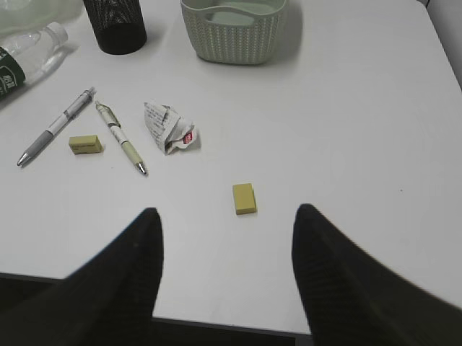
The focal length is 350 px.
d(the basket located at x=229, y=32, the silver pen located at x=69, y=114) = 23.8 cm.
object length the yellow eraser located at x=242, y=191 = 3.3 cm.
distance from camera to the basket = 48.0 cm.
